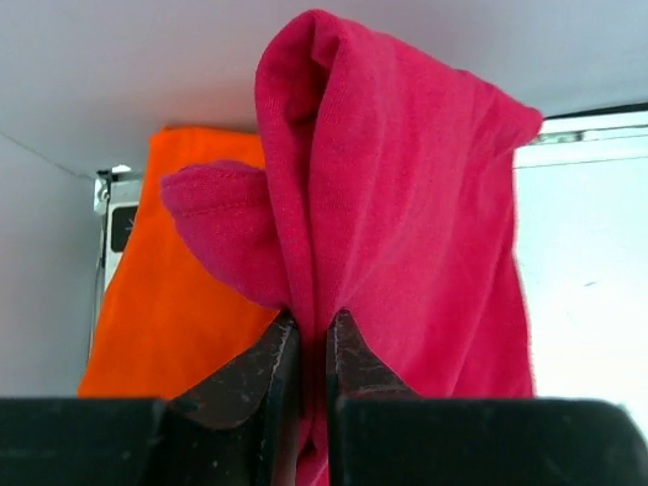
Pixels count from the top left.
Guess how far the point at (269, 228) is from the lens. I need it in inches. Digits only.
5

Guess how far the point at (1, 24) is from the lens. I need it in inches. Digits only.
9

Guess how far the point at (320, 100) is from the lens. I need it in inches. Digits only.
5

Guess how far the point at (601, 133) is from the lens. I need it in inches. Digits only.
13

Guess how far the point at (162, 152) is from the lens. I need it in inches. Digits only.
12

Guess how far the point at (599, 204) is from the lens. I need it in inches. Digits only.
12

